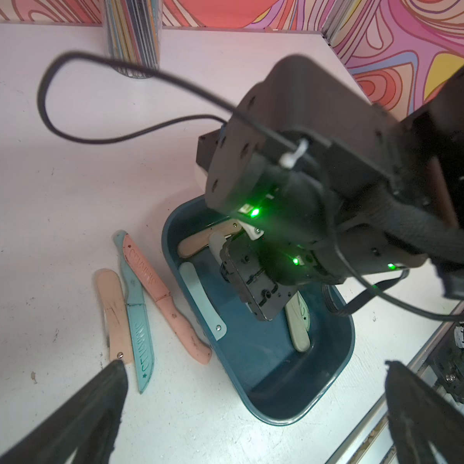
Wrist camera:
The teal knife located at (133, 302): still ahead of the fingertips after they advance 80 mm in the direction they face? Yes or no?
=> Yes
Robot, how far forward along the approach axis is the pink knife located at (198, 350) from your fingertips?
=> I'd say 140 mm.
For the teal knife located at (133, 302), what's the left/right correction for the gripper?
=> Close to 130 mm to the left.
Left/right offset of the pink knife located at (198, 350) with respect to the end effector?
=> Maybe 60 mm to the left.
